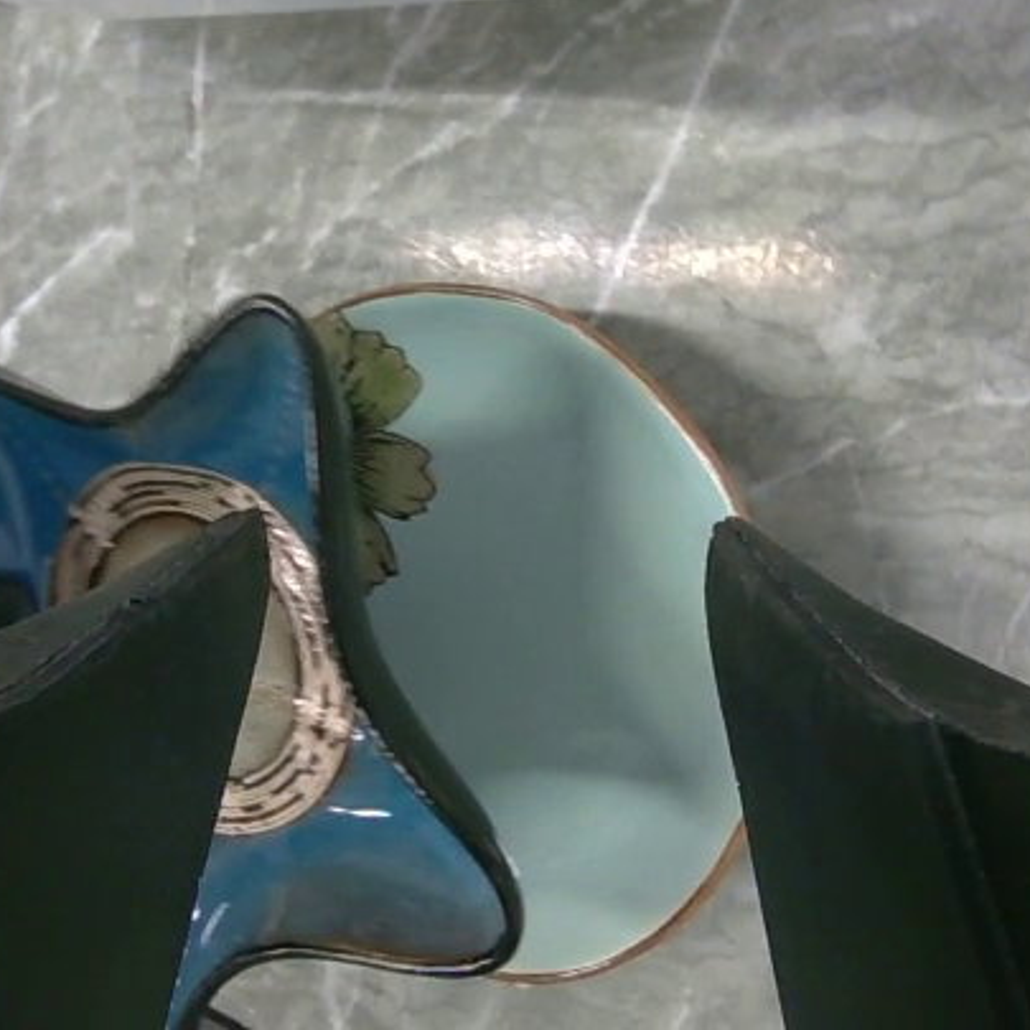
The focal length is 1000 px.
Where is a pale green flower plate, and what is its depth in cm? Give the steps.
Position in the image: (542, 497)
Endpoints: (506, 293), (629, 955)
Apparent size = sqrt((629 - 506)^2 + (955 - 293)^2) = 673 px
Actual size: about 17.5 cm
Distance = focal length * actual size / apparent size = 1000 * 17.5 / 673 = 26.0 cm
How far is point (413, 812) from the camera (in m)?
0.221
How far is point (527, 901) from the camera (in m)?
0.280
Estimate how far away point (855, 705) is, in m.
0.083
